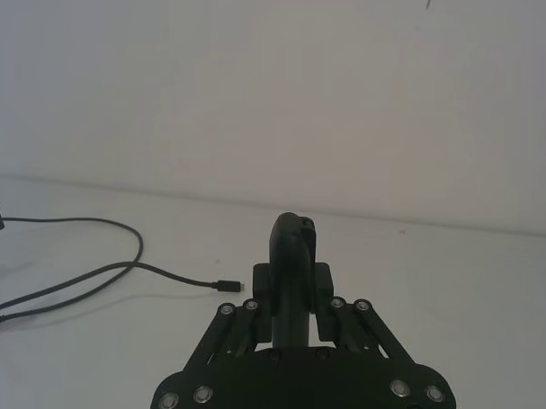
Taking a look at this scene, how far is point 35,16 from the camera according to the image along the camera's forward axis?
527 mm

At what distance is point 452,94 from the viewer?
0.47 m

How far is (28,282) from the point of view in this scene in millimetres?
418

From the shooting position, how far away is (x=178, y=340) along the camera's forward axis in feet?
1.16

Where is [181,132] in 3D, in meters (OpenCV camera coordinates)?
(-0.150, -0.118, 0.580)

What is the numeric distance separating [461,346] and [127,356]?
1.085ft

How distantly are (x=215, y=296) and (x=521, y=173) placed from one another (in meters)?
0.46

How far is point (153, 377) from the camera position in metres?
0.32

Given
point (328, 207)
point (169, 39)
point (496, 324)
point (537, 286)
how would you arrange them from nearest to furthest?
point (496, 324), point (537, 286), point (169, 39), point (328, 207)

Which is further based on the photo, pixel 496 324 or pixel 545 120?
pixel 545 120

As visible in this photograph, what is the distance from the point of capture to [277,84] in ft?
1.68

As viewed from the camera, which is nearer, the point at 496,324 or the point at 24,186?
the point at 496,324

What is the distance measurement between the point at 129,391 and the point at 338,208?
0.39m

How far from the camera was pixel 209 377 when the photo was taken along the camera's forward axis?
0.10m

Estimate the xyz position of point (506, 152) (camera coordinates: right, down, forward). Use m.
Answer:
(0.331, -0.074, 0.491)

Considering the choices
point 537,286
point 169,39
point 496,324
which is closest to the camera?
point 496,324

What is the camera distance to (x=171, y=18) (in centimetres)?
49.2

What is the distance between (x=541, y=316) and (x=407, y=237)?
7.07 inches

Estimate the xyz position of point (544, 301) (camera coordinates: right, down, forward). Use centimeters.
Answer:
(32.3, 11.5, 41.3)

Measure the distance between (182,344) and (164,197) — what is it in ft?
1.03

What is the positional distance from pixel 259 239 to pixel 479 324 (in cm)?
28.5

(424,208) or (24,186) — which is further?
(24,186)

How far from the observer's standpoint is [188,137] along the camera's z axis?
58.3 centimetres
